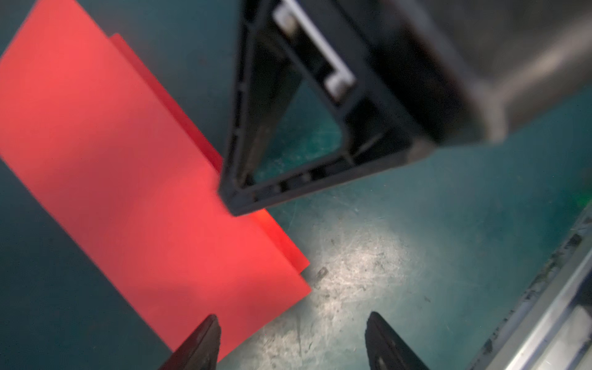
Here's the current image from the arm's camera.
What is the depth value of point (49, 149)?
125 mm
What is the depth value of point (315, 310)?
142 mm
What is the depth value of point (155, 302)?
127 mm
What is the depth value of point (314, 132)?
152 mm
